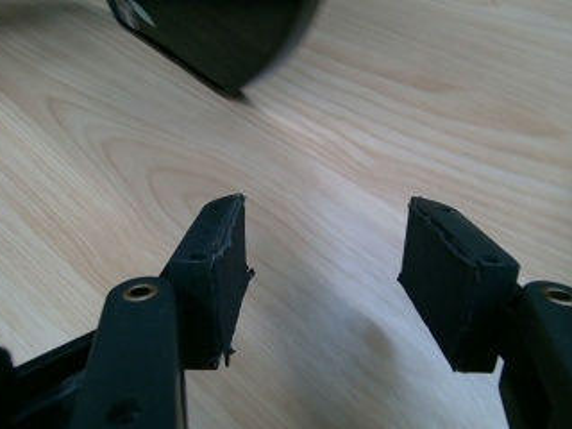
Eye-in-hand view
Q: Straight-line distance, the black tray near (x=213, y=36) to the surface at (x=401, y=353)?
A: 14.9 centimetres
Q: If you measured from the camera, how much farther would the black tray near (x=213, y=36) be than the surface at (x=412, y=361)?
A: 5.7 centimetres
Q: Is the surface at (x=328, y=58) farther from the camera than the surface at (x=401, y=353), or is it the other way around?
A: the surface at (x=328, y=58)
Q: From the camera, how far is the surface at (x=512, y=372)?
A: 7.0 centimetres
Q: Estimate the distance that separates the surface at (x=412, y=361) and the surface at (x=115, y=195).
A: 12.4 centimetres
